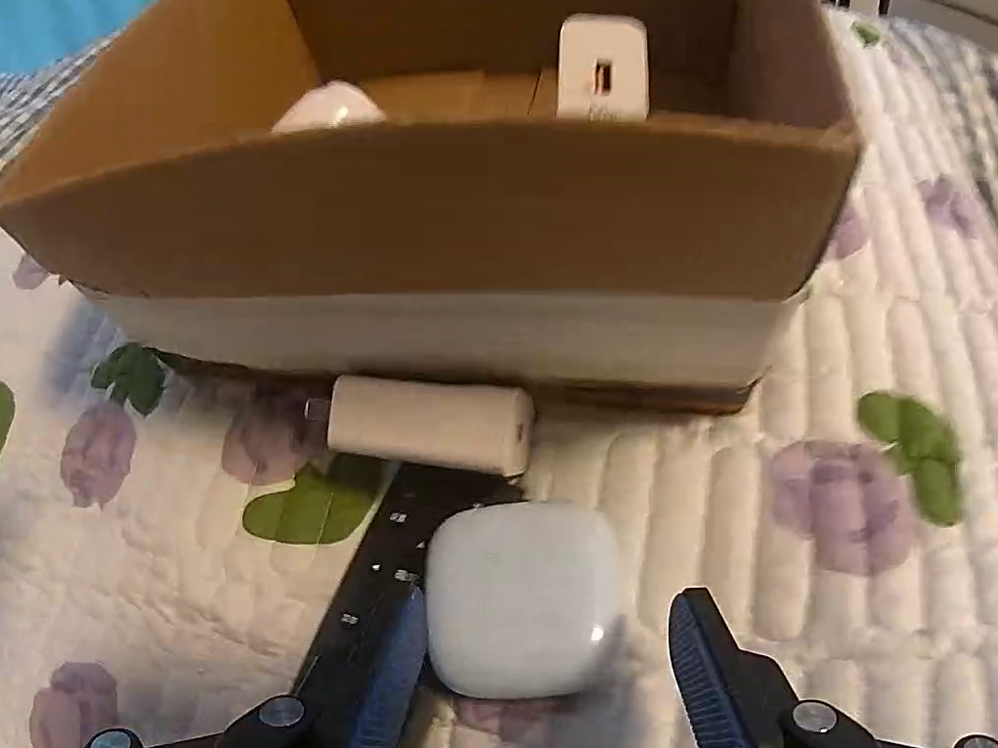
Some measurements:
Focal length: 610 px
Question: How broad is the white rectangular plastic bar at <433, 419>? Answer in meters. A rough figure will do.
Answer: 0.02

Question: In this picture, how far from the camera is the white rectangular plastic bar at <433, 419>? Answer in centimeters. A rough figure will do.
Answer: 16

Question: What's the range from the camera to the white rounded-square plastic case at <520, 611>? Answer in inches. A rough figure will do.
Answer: 5

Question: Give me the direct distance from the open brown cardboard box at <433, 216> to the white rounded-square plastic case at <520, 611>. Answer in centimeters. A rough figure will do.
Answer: 8

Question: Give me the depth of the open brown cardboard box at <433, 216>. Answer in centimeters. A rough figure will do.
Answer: 11

